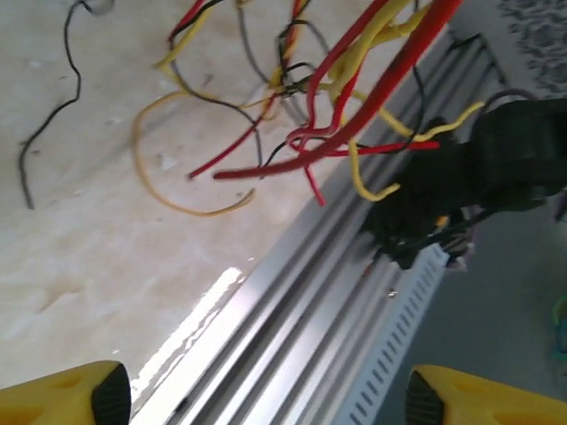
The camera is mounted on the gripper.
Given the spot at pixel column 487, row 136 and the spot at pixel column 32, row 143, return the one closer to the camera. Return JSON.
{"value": "spot at pixel column 32, row 143"}
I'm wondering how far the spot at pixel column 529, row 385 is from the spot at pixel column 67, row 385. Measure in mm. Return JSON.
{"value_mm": 613}
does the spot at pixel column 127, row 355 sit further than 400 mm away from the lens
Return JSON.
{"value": false}
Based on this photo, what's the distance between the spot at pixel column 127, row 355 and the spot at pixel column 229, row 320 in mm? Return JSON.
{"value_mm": 75}
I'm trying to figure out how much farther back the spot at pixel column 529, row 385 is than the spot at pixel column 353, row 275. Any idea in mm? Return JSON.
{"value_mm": 156}
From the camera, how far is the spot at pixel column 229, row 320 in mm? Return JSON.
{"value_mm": 300}
